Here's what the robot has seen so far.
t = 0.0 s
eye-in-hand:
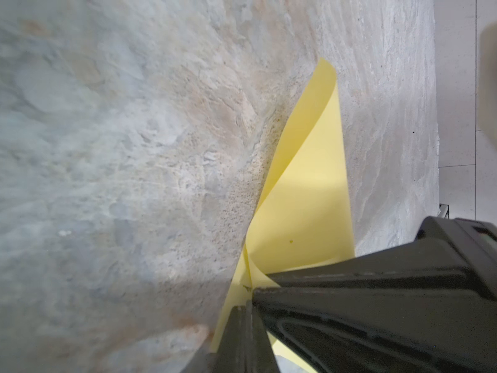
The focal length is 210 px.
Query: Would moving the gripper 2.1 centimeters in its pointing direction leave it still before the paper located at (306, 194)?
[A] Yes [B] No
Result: A
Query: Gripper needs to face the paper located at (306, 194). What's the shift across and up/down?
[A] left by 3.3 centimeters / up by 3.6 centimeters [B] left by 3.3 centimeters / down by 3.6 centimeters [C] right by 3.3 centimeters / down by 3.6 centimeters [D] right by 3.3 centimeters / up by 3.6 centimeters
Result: D
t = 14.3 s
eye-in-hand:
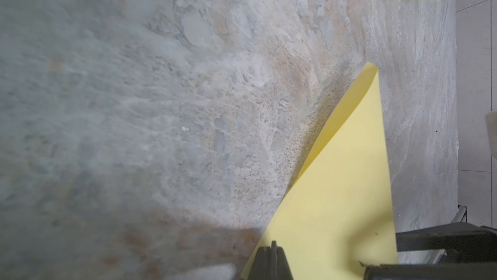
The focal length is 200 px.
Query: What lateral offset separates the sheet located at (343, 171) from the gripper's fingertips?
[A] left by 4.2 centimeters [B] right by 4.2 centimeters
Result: B
